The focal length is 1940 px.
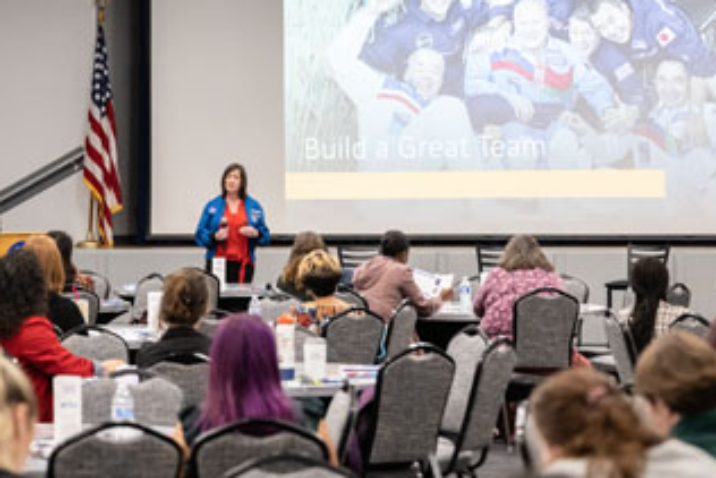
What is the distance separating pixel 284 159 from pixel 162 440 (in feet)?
46.6

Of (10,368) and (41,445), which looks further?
(41,445)

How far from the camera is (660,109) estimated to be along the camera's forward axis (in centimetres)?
1897

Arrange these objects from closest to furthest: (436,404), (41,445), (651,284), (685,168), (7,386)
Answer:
(7,386)
(41,445)
(436,404)
(651,284)
(685,168)

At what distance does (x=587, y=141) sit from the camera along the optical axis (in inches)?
754

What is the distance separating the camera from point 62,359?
289 inches

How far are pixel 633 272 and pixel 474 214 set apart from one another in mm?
9236

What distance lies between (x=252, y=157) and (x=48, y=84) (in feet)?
7.34

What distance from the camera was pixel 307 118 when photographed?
64.9 ft

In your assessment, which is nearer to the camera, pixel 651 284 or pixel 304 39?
pixel 651 284

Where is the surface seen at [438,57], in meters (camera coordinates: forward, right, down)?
(19.29, 0.80, -1.81)

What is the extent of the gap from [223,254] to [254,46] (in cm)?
462

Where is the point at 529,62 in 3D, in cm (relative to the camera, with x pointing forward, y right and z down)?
(1916, 170, -175)

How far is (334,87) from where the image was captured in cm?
1964

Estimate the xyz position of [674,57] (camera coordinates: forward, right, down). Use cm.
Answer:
(1893, 309, -177)

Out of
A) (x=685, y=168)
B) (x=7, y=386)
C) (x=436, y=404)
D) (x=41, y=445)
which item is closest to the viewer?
(x=7, y=386)

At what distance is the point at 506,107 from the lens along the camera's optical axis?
19.3 meters

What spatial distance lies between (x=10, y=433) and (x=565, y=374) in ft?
3.62

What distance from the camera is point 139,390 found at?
22.5 ft

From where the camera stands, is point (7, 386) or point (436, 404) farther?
point (436, 404)

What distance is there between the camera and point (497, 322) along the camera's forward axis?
1195 centimetres

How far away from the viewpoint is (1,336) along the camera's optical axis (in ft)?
23.6

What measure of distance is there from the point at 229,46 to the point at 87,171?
200cm
